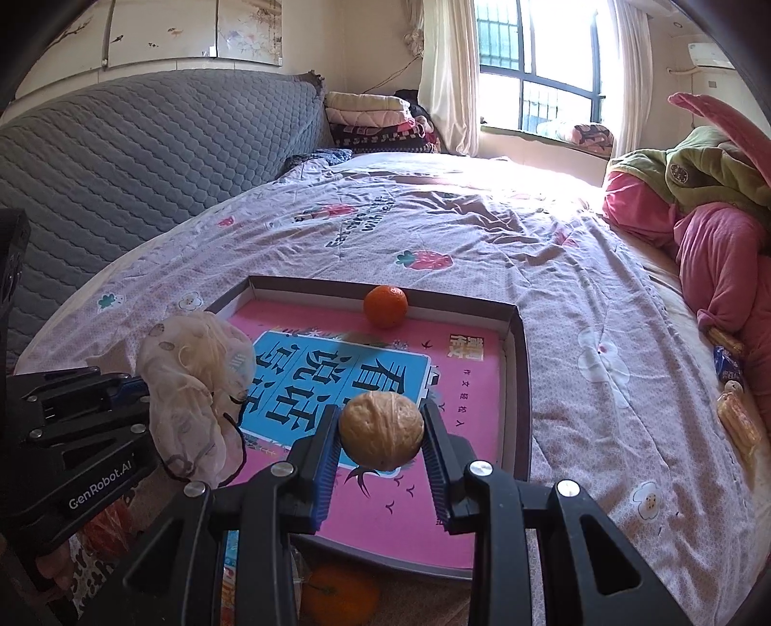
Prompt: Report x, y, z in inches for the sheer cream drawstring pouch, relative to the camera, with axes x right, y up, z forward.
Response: (-3.0, -0.7, 4.0)

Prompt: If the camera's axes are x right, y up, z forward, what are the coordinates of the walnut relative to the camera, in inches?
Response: (0.0, -1.3, 3.8)

